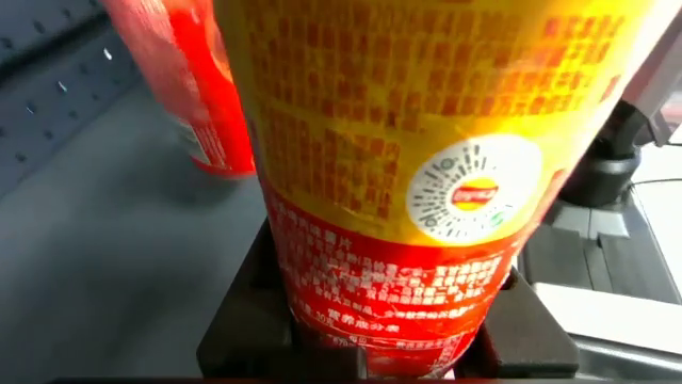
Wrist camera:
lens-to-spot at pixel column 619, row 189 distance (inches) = 15.9
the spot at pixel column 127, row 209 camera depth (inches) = 9.6
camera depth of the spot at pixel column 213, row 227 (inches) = 9.6
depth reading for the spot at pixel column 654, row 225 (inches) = 16.2
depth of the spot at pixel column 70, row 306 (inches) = 7.8
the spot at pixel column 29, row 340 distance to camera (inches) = 7.3
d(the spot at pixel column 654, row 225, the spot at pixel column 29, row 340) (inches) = 23.2
